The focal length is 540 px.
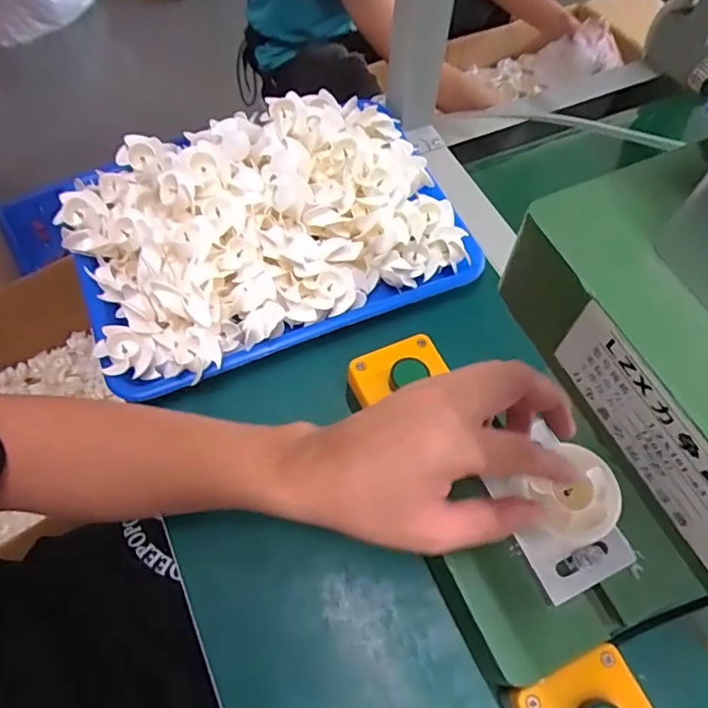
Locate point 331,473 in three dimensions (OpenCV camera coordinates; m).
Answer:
(-0.012, 0.061, 0.276)

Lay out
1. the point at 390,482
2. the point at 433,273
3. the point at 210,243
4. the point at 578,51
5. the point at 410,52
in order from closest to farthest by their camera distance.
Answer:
the point at 390,482
the point at 210,243
the point at 433,273
the point at 410,52
the point at 578,51

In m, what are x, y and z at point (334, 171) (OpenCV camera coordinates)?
(-0.017, -0.163, 0.485)

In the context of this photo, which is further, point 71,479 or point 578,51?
point 578,51

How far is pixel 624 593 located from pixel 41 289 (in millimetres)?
922

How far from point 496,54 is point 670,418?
1.328m

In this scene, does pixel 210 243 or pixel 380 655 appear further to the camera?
pixel 210 243

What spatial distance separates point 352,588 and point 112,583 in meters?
0.272

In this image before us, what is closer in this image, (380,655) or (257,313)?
(380,655)

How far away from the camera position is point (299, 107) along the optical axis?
50.0 centimetres

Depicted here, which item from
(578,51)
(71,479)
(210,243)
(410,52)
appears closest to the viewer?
(71,479)

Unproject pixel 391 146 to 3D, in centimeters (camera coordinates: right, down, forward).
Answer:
(3.8, -20.7, 53.9)

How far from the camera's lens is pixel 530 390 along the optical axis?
269mm

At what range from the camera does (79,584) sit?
0.508 m

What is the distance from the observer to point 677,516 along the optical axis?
14.1cm

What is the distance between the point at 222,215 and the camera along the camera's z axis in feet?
1.482

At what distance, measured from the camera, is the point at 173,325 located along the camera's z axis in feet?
1.405

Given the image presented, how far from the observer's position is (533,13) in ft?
4.156

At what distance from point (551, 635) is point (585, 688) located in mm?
33

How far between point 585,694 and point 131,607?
0.398 metres

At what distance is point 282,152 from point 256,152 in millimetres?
23

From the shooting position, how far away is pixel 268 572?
0.378 metres

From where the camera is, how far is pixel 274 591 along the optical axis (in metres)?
0.374
